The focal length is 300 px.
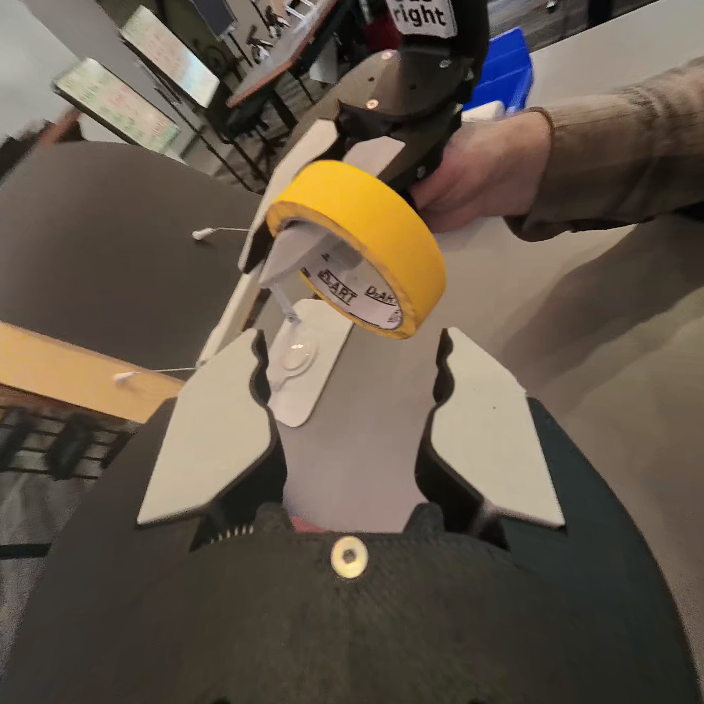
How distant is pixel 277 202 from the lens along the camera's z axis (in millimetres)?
130

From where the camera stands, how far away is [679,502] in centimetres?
22.6

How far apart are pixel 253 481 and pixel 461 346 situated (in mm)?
82

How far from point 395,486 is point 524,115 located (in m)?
0.355

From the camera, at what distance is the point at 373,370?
428 mm

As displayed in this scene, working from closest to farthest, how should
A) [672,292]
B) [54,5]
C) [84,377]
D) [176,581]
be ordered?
[176,581] < [672,292] < [84,377] < [54,5]

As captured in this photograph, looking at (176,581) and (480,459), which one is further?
(480,459)

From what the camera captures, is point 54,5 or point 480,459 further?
point 54,5

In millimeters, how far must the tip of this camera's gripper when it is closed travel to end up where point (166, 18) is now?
7456

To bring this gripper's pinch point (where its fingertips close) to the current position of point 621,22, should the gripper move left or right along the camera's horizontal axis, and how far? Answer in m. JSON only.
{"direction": "right", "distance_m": 0.427}

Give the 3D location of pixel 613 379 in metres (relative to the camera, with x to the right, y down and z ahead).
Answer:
(0.248, 0.026, 0.280)

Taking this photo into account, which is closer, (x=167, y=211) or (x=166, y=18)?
(x=167, y=211)

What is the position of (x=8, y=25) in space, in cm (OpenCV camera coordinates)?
(-321.6, -306.2, 276.6)

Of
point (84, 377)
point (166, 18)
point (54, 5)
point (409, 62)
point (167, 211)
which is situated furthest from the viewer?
point (166, 18)

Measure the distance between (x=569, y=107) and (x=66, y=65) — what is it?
5.101m

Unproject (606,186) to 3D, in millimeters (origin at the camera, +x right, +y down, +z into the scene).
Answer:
(193, -126, 224)

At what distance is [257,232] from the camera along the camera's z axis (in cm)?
15.9

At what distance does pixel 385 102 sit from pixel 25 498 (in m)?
4.192

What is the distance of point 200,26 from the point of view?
463.0 centimetres

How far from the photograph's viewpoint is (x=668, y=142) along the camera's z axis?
0.682 ft

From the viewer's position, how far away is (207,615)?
0.140ft

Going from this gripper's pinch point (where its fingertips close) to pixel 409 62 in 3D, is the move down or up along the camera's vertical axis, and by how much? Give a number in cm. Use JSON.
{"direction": "up", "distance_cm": 15.0}

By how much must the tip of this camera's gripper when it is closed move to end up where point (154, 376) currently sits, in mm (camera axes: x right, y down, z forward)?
(-223, 38, 190)

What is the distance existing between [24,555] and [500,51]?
2149mm

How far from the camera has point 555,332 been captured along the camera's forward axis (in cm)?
32.4

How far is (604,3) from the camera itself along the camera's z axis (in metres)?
1.171

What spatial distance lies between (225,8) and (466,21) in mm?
3843
